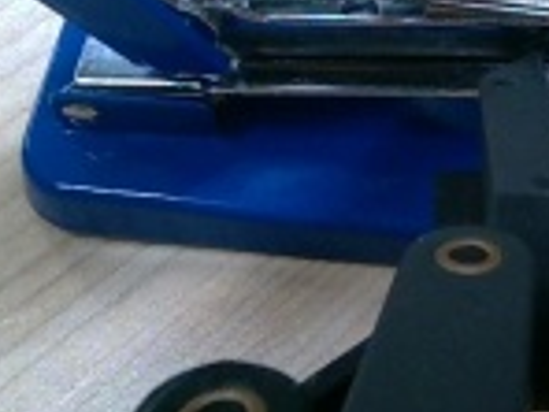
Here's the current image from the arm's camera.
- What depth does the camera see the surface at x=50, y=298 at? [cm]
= 12.1
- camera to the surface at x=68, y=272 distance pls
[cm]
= 12.2
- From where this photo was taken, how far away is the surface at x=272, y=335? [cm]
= 11.4
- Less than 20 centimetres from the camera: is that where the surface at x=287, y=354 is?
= yes
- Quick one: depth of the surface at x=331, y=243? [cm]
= 11.4
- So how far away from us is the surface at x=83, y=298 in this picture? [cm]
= 12.0
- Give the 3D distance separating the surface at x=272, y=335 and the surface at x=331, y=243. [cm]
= 1.5
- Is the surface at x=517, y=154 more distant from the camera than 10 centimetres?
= no
